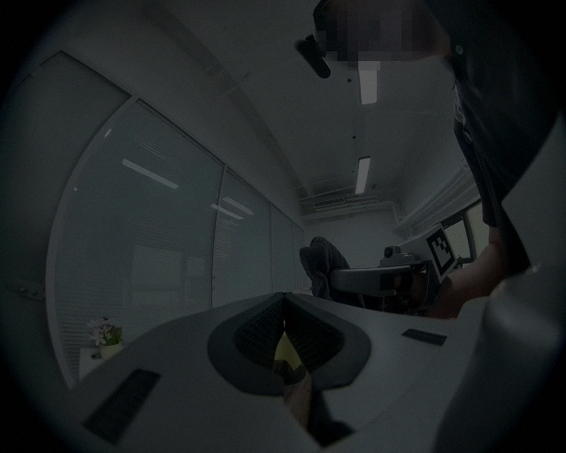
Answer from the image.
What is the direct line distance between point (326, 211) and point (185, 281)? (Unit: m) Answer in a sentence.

The segment joining point (326, 211) and point (185, 281) has a length of 3.41 m.

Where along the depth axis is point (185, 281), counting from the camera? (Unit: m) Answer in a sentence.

Seen from the camera, point (185, 281) lies at a depth of 0.79 m.

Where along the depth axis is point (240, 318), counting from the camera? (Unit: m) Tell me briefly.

Looking through the camera, point (240, 318) is about 0.06 m away.

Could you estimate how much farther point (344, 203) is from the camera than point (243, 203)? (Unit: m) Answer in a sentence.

Measured from the camera, point (344, 203) sits behind point (243, 203) by 1.77 m.

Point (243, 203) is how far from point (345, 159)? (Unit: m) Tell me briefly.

The distance of point (345, 159) from point (243, 203) is about 2.30 m.

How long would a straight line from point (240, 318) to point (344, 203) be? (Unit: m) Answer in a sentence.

Taking depth into account, point (240, 318) and point (344, 203) are 3.69 m apart.

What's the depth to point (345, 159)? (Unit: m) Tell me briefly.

The camera's distance to point (345, 159) comes out to 2.47 m.

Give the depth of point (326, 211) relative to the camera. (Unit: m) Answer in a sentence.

Seen from the camera, point (326, 211) lies at a depth of 3.51 m.

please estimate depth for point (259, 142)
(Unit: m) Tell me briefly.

The camera sees point (259, 142) at a depth of 2.06 m.

